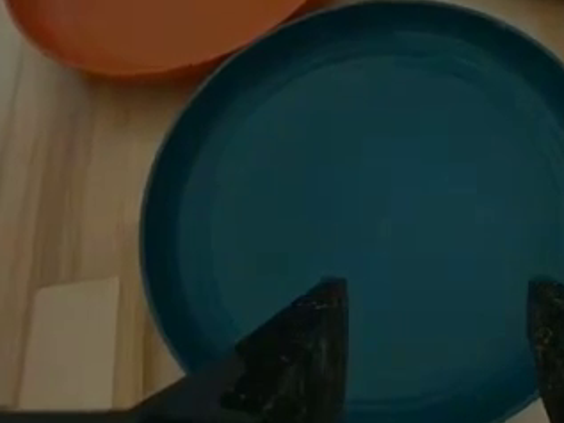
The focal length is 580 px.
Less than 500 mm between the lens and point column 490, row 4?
Yep
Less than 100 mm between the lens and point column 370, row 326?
Nope
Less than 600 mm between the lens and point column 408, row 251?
Yep
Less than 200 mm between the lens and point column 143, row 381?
Nope
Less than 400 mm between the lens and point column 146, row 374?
Yep
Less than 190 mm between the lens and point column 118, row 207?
Nope
